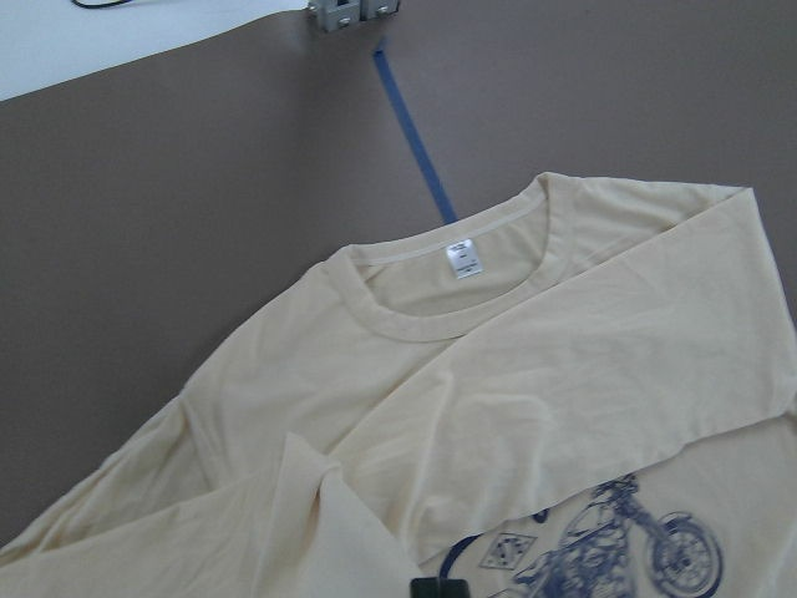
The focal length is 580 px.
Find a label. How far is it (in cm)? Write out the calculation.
Position in the image: (463, 258)
Endpoints: (458, 243), (469, 275)
Size in the image = sqrt((469 - 458)**2 + (275 - 243)**2) = 34 px
True size ~ 2.5 cm
Distance from the camera = focal length * true size / size in the image = 580 * 2.5 / 34 = 42.6 cm
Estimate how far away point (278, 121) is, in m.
0.435
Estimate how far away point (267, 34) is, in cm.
45.4
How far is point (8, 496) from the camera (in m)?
0.353
